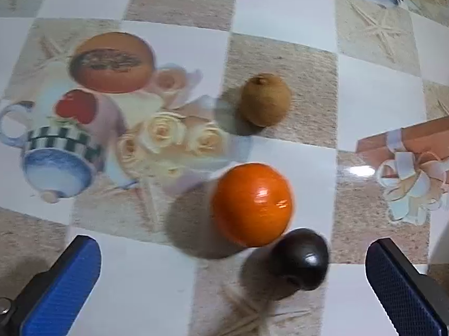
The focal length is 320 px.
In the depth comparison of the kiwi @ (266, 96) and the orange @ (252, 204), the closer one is the orange.
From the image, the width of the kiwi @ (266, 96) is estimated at 2.4 centimetres.
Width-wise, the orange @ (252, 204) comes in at 3.3 centimetres.
